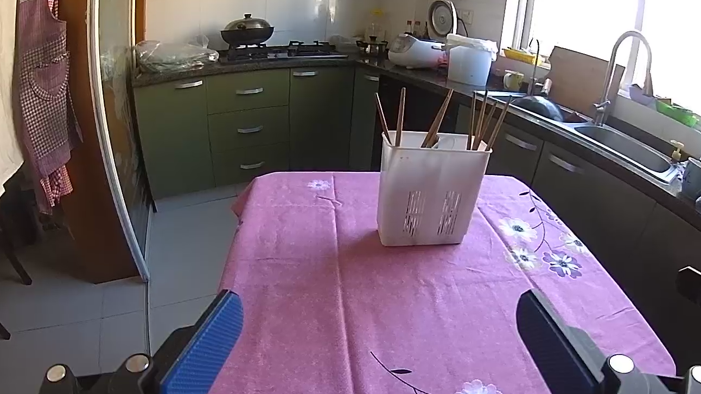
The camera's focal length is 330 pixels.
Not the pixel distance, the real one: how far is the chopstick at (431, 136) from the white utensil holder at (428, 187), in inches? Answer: Roughly 3.0 in
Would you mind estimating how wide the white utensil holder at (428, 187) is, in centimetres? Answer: Roughly 14.0 cm
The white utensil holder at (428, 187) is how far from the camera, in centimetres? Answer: Roughly 43.9 cm
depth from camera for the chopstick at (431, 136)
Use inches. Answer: Roughly 18.0 in
